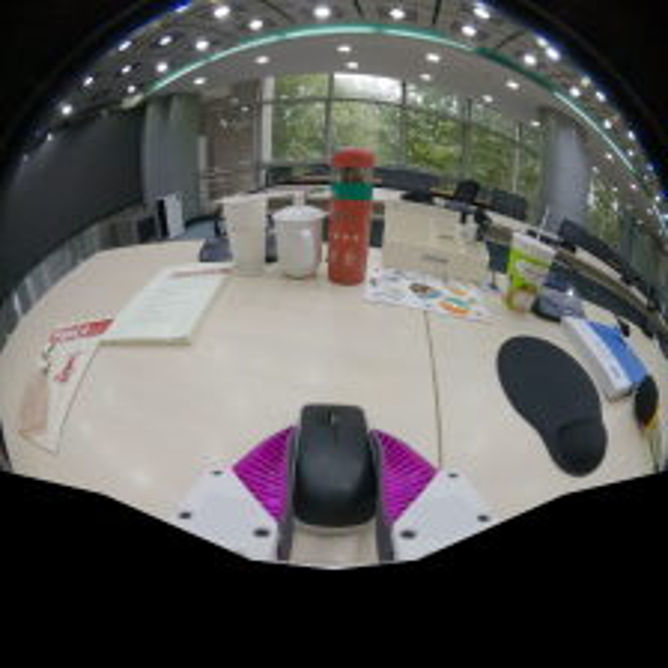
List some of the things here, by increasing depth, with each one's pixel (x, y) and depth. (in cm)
- green paper cup: [529, 260], 31.0 cm
- red bottle: [353, 168], 31.8 cm
- white paper notepad: [171, 305], 34.4 cm
- white ceramic mug: [296, 228], 37.5 cm
- colorful sticker sheet: [418, 290], 42.1 cm
- beige storage box: [418, 237], 48.0 cm

